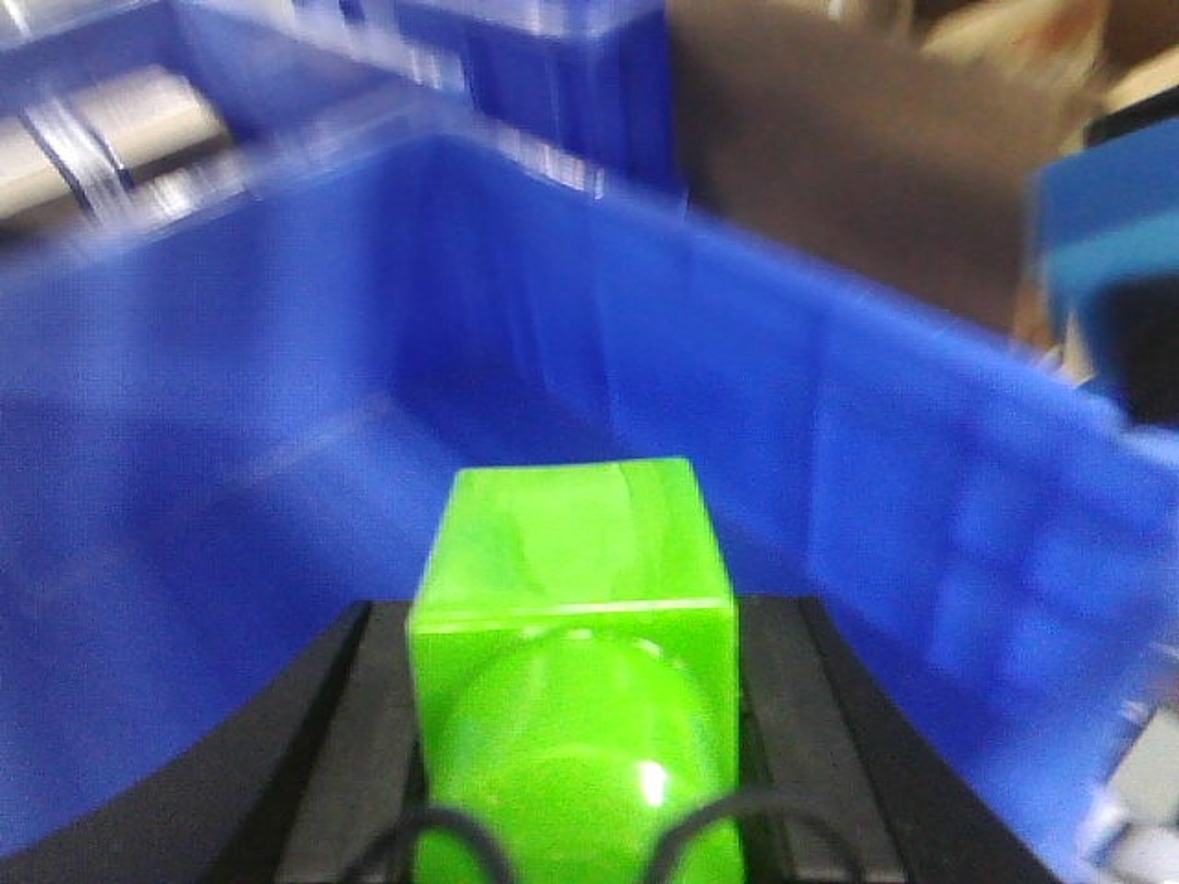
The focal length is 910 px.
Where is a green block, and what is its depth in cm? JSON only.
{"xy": [575, 616], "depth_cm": 9.1}
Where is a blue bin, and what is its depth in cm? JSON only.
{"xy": [251, 387], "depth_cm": 49.9}
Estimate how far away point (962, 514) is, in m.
0.33
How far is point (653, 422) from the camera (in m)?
0.47
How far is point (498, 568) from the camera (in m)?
0.10
